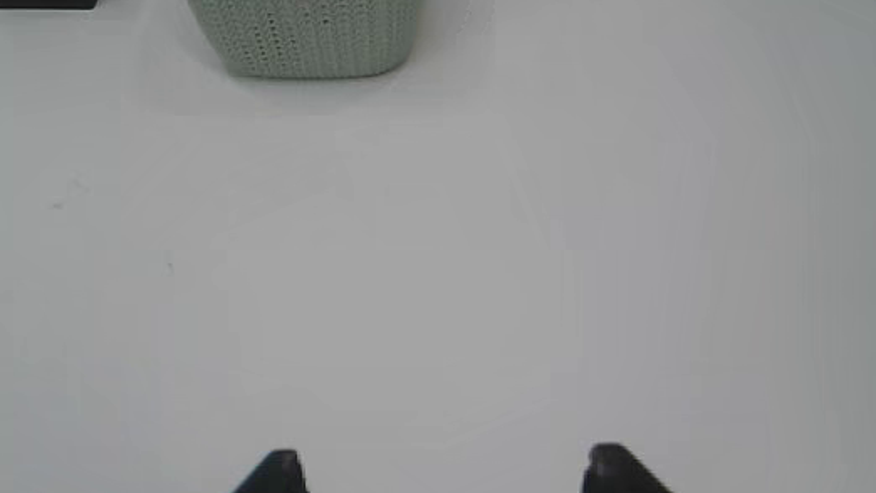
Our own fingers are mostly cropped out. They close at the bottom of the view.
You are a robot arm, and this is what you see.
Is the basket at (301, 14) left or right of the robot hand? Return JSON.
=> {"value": "left"}
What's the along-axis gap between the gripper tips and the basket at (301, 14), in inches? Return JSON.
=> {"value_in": 15.8}
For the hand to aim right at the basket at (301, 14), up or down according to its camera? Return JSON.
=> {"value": "up"}
